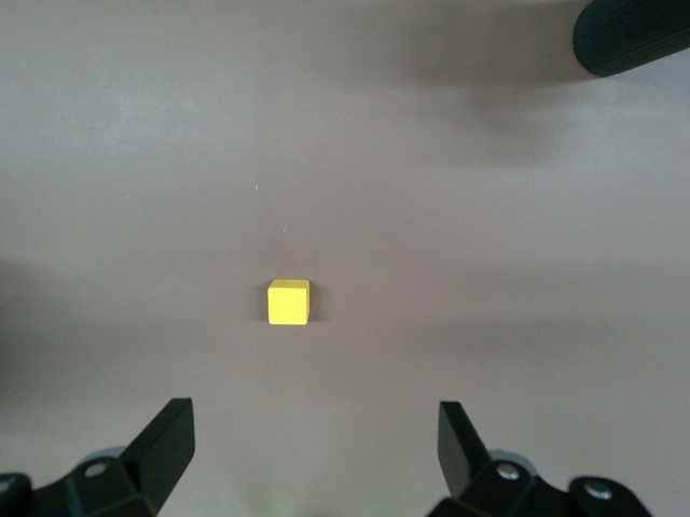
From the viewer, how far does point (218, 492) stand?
65.0 cm

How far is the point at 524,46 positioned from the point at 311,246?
1.239ft

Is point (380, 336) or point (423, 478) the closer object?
point (380, 336)

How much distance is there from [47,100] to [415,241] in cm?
51.4

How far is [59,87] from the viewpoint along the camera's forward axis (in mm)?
529

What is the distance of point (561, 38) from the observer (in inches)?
20.74

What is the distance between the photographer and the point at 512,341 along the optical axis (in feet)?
1.989

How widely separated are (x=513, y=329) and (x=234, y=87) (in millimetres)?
507

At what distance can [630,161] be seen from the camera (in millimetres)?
558

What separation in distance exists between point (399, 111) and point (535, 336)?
0.374 meters

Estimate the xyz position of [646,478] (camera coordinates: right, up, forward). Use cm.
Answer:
(47.3, -34.7, 65.5)

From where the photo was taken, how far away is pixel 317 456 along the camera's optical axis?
639 millimetres

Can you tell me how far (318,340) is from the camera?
23.69 inches

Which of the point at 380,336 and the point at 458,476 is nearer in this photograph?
the point at 458,476

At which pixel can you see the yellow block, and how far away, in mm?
(288, 301), 536 mm

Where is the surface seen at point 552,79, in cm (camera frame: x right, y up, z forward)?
(26.6, 23.5, 53.6)

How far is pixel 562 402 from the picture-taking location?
0.627 m

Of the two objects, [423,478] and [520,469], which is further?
[423,478]
